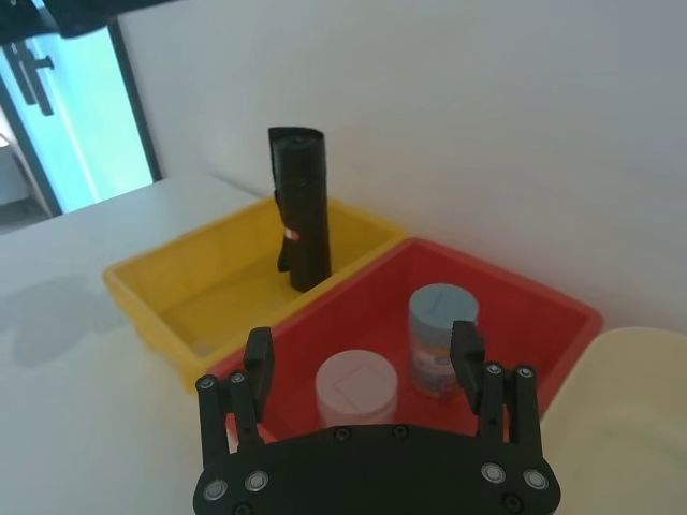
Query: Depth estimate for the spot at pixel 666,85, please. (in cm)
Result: 25.9
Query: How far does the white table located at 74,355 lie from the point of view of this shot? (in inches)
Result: 15.4
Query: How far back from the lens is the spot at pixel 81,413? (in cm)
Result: 33.9
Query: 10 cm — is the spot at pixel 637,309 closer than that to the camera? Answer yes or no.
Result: no
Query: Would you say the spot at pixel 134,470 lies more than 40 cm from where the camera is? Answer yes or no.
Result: no
